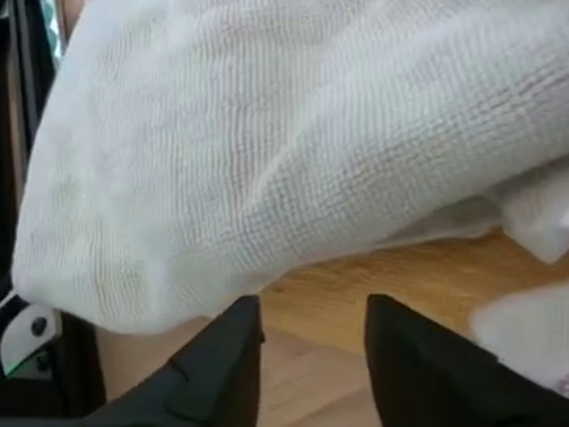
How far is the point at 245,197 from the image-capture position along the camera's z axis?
12.9cm

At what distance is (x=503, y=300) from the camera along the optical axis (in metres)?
0.14

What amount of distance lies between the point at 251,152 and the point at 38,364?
0.17m

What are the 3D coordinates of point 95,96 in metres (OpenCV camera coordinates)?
(-0.069, -0.043, 0.184)

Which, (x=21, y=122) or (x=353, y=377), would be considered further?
(x=21, y=122)

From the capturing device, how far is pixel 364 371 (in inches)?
6.89

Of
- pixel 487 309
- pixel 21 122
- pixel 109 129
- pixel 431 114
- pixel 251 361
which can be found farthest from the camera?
pixel 21 122

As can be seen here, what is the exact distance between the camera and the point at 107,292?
6.47 inches

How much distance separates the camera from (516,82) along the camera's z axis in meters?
0.10

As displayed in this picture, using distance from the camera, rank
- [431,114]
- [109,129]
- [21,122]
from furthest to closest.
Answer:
1. [21,122]
2. [109,129]
3. [431,114]

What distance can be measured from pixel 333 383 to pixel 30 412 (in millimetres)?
124

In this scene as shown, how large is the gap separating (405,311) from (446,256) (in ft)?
0.19

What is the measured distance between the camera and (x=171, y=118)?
6.02 inches

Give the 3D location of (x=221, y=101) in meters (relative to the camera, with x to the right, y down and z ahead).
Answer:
(-0.018, -0.032, 0.145)

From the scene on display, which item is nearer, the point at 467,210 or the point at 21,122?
the point at 467,210

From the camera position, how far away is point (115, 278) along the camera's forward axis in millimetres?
162

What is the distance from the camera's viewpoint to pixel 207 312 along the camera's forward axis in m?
0.15

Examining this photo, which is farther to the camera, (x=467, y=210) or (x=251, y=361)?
(x=467, y=210)

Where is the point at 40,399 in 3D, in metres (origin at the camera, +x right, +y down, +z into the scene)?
(-0.104, 0.079, 0.208)

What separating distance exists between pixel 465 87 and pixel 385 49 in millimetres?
25

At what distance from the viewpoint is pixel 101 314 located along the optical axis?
167 millimetres

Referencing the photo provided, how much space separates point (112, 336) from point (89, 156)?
0.346 ft
